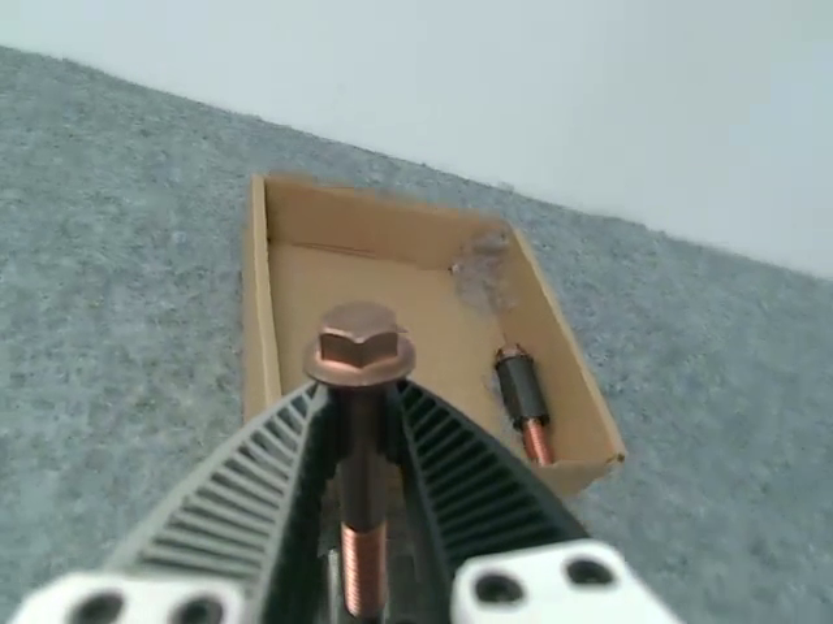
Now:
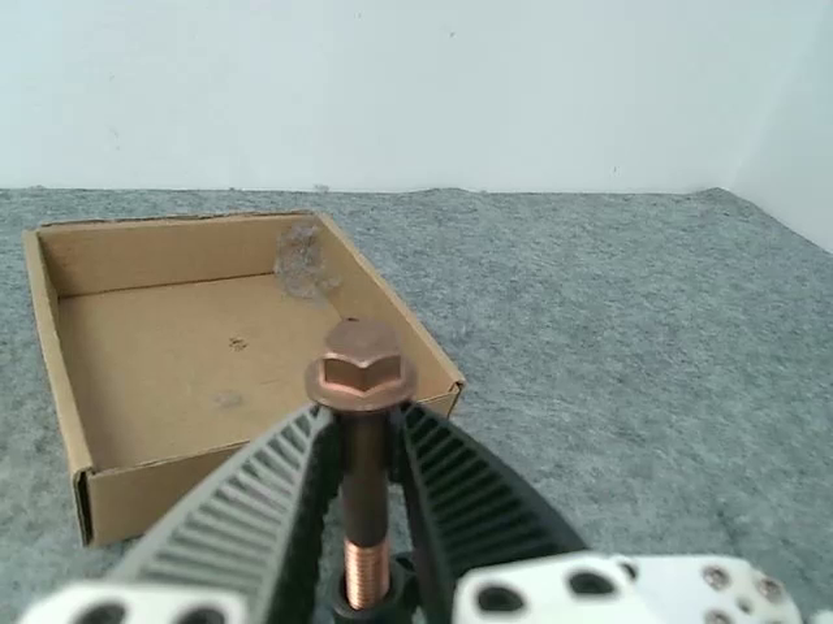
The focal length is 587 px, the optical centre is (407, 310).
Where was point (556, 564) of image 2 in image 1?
on the gripper
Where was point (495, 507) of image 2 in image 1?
on the gripper
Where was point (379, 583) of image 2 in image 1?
moved
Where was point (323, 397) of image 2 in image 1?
moved
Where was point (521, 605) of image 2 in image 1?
on the gripper
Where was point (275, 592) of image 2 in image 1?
on the gripper
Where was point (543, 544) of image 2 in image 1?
on the gripper
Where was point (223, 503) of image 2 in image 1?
on the gripper
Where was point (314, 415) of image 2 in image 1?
on the gripper
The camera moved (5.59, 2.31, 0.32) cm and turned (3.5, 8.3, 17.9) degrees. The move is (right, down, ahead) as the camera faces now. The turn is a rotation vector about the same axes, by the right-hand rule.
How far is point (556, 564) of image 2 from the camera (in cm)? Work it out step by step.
Match in image 1: it moves with the camera, so can't triangulate
Estimated depth ≈ 8.0 cm
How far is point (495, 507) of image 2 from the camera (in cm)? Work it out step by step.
Match in image 1: it moves with the camera, so can't triangulate
Estimated depth ≈ 9.7 cm
